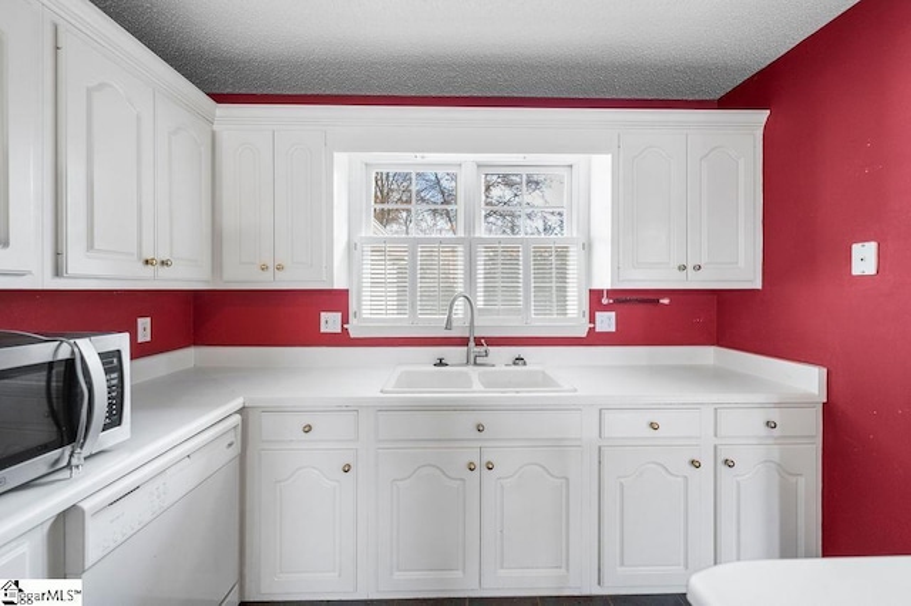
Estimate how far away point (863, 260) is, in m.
1.59
